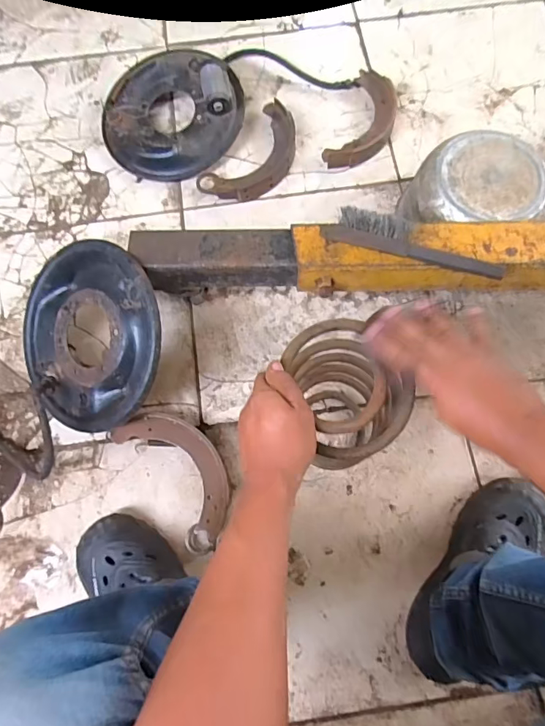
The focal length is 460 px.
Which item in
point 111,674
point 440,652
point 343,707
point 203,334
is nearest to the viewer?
point 111,674

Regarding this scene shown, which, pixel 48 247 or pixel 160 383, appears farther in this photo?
pixel 48 247

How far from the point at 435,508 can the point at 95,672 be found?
1.771 ft

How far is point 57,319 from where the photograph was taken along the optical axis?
68.6 centimetres

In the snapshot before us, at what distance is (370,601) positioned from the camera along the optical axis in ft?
2.110

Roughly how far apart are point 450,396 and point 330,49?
0.851m

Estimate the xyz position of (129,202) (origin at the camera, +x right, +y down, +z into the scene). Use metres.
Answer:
(-0.262, -0.294, 0.843)

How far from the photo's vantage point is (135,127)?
0.848 metres

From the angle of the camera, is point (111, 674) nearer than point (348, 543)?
Yes

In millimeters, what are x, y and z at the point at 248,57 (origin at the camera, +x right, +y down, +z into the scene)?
(-49, -618, 931)

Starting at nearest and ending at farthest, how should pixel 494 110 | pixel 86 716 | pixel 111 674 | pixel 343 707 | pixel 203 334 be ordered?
1. pixel 86 716
2. pixel 111 674
3. pixel 343 707
4. pixel 203 334
5. pixel 494 110

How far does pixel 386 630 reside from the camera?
24.86 inches

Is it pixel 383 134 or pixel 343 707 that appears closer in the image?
pixel 343 707

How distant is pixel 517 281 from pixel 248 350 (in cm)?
40.6

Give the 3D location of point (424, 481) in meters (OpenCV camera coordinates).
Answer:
(0.230, 0.179, 0.695)

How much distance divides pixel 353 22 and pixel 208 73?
370 mm

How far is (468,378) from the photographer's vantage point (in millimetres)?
383

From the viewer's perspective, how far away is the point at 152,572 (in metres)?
0.601

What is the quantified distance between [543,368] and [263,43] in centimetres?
82.9

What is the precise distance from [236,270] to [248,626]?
45.1 cm

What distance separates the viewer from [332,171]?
84.3 centimetres

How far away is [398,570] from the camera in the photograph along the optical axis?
2.141 ft

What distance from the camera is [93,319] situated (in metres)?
0.789
